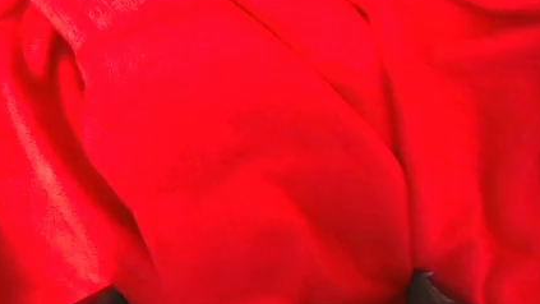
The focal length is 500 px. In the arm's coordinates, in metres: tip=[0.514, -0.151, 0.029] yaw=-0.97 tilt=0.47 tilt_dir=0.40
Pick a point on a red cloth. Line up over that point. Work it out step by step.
Red cloth: pixel (243, 123)
Going straight down, the gripper lands at: (273, 285)
Offset right in the picture ≈ -0.006 m
Offset up in the picture ≈ 0.053 m
Picture right, in the arm's axes = (cos(yaw), sin(yaw)) = (cos(-0.97), sin(-0.97)) = (0.565, -0.825)
Picture up, in the arm's axes = (-sin(yaw), cos(yaw)) = (0.825, 0.565)
Move = offset right · picture right + offset up · picture up = -0.006 · (0.565, -0.825) + 0.053 · (0.825, 0.565) = (0.040, 0.035) m
New position = tip + move = (0.514, -0.151) + (0.040, 0.035) = (0.554, -0.116) m
Distance to move = √(0.040² + 0.035²) = 0.053 m
Lined up before moving (within 0.02 m)? 0.053 ≥ 0.02, so no
